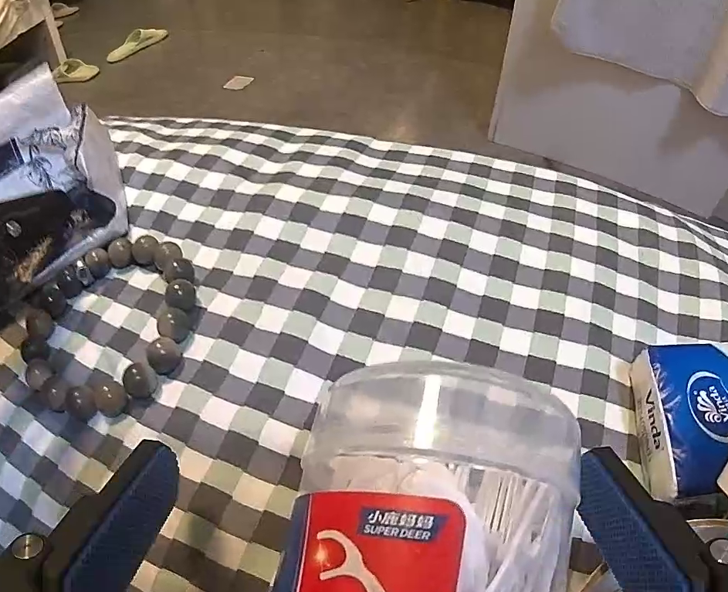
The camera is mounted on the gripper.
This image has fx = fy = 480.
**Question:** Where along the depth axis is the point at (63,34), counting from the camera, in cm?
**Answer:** around 176.1 centimeters

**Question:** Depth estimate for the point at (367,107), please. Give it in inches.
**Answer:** around 45.9 inches

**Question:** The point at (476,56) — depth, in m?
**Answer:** around 1.390 meters

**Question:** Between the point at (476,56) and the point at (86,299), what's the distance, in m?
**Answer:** around 1.529 meters

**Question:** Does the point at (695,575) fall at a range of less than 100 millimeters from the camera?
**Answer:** yes

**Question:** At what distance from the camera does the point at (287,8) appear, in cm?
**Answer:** around 167.4 centimeters

